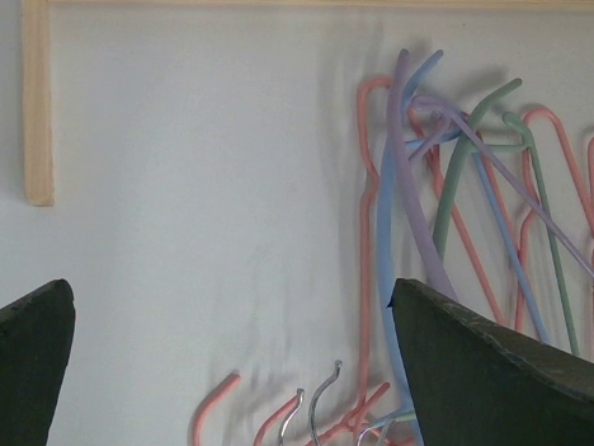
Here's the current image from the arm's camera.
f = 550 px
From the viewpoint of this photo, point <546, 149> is 41.6 centimetres away.
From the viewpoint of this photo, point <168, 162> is 33.8 centimetres away.
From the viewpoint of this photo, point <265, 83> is 36.5 centimetres away.
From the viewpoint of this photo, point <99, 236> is 31.9 centimetres away.
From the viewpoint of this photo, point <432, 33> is 40.6 centimetres away.
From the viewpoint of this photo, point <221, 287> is 33.4 centimetres away.
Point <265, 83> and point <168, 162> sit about 8.6 centimetres from each other.
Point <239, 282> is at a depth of 33.8 centimetres.
